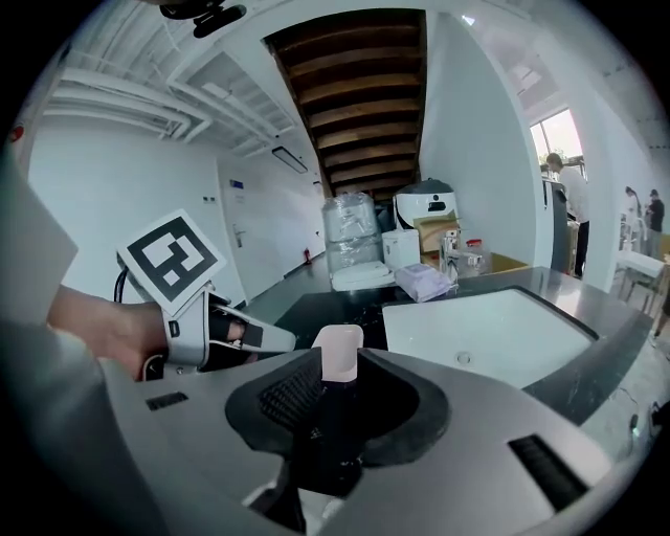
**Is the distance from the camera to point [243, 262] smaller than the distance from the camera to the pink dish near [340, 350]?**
No.

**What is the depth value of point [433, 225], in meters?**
Maybe 1.023 meters.

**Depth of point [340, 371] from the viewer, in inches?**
I'd say 8.6 inches.

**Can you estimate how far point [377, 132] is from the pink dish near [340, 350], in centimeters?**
roughly 213.4 centimeters

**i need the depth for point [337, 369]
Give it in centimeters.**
22.2 centimeters, roughly.

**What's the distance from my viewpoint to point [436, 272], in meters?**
The camera is 0.375 meters from point [436, 272].

